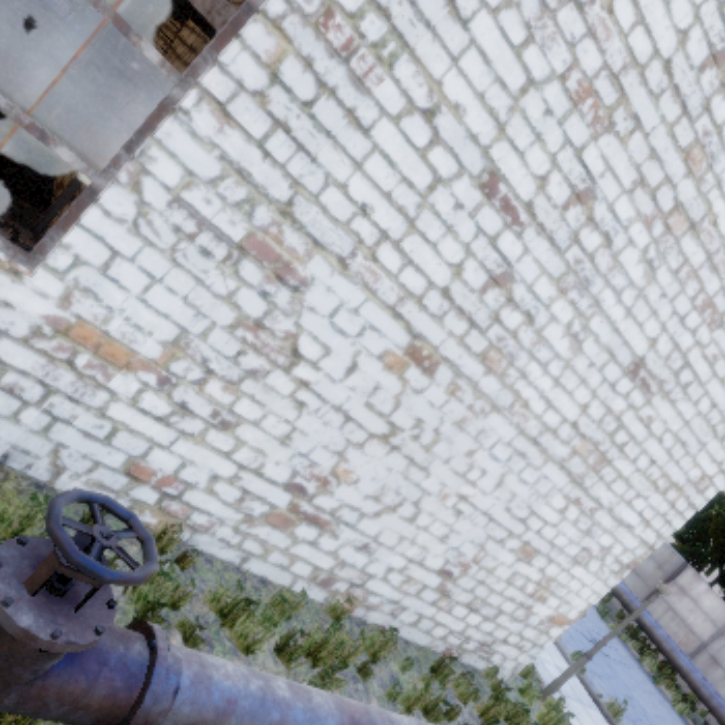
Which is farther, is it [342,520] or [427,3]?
[342,520]

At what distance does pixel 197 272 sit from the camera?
6.39 metres

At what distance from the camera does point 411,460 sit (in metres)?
8.41

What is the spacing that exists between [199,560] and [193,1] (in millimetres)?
5834

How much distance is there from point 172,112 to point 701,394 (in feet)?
26.9

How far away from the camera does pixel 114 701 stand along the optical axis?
388cm

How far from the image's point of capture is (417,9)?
19.4 feet

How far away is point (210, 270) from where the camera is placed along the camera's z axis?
642cm

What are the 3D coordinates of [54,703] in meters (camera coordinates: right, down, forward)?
(-1.69, 1.90, 3.70)

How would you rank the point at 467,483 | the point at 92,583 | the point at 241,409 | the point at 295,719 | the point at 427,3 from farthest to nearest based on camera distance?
the point at 467,483, the point at 241,409, the point at 427,3, the point at 295,719, the point at 92,583

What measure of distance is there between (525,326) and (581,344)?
985 millimetres

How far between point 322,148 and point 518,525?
20.7ft

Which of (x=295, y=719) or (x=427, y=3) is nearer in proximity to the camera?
(x=295, y=719)

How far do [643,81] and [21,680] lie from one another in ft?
24.3

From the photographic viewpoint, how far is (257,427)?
24.4ft

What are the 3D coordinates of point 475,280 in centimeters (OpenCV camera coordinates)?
(129, -90, 742)

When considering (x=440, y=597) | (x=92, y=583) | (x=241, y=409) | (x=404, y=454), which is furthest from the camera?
(x=440, y=597)

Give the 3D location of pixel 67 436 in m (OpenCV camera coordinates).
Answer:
(-2.88, 0.75, 6.76)

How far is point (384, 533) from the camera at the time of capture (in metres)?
8.89

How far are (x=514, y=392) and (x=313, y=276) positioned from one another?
3.21 meters

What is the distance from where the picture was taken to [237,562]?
827cm

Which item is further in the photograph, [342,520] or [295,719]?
[342,520]

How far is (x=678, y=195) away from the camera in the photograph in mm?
7764
